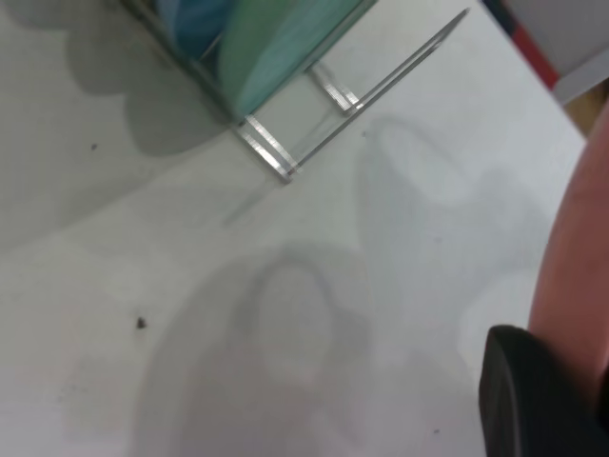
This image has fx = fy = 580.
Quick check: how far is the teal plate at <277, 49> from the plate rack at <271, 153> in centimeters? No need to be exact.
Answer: approx. 9 cm
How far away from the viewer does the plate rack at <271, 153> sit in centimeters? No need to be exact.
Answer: approx. 32 cm
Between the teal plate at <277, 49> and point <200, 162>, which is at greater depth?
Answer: point <200, 162>
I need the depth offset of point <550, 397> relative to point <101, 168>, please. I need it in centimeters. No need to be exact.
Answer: approx. -15 cm
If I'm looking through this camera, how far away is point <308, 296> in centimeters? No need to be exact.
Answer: approx. 30 cm
